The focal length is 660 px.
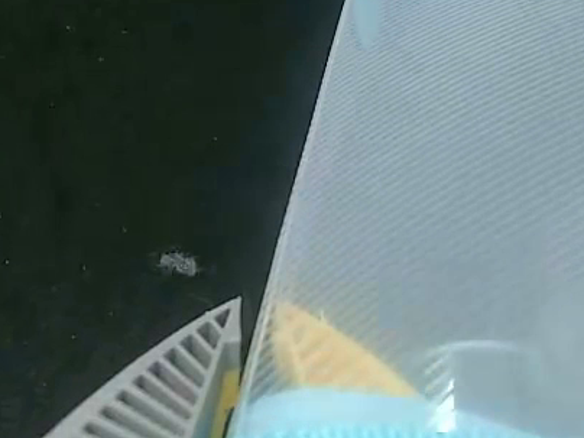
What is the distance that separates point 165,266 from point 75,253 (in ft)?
0.105

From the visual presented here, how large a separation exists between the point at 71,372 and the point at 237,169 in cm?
9.4

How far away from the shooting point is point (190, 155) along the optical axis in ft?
0.787

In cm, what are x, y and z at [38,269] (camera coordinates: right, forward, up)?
(-9.0, 23.9, -1.8)

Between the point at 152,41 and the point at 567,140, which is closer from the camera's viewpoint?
the point at 567,140

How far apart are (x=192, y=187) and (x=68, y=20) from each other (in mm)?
73

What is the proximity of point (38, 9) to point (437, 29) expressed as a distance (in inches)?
5.54

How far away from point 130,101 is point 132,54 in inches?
0.67

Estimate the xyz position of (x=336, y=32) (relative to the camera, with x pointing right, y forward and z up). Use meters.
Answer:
(0.016, 0.240, 0.068)

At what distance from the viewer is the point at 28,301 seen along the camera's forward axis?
23.9 cm

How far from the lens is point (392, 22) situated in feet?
0.644

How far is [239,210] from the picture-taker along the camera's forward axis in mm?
241

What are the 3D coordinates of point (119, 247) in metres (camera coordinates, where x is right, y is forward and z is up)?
(-0.062, 0.240, -0.010)

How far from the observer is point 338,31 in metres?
0.236

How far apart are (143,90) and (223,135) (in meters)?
0.032

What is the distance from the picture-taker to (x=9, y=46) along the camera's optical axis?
23.8 cm

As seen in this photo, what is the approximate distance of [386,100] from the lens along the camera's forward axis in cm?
19.3

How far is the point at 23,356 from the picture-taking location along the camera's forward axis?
0.239 metres

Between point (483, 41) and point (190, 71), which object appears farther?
point (190, 71)

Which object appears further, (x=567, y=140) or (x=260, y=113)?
(x=260, y=113)

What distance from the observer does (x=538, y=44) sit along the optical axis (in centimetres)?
19.1
